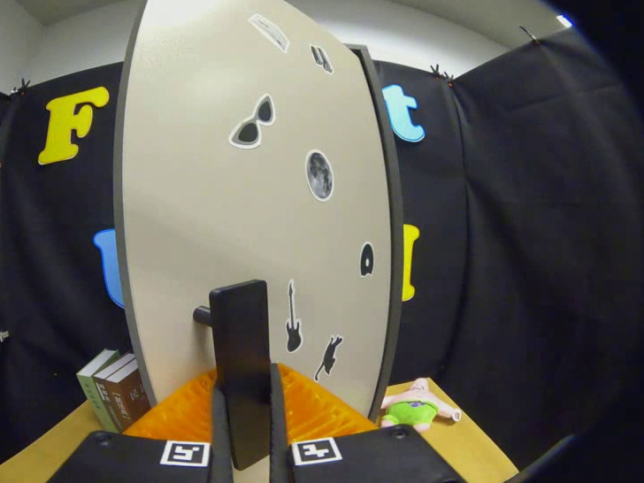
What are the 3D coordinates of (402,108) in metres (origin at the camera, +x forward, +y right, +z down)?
(0.948, 0.326, -0.552)

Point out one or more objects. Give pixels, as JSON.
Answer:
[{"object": "wooden tabletop", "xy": [472, 443]}, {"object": "short dark peg", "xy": [202, 316]}]

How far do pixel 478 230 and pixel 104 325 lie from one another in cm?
129.5

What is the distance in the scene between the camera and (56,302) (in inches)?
22.77

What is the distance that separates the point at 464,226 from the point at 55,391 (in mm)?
1657

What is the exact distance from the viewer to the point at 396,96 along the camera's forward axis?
944 millimetres

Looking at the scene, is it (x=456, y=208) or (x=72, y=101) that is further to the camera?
(x=456, y=208)

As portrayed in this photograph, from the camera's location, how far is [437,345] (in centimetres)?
104.8

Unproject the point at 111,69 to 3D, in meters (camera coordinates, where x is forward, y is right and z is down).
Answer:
(0.617, -0.659, -0.694)

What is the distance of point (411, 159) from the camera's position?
97.2 cm

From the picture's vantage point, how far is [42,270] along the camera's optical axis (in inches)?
21.99

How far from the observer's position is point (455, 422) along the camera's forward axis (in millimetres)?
447

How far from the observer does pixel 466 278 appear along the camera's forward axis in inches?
40.23

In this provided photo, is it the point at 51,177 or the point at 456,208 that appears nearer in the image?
the point at 51,177

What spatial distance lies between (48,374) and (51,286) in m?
0.41

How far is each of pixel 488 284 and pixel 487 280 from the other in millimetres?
15

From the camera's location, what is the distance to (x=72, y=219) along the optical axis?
0.61 meters

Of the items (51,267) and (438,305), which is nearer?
(51,267)
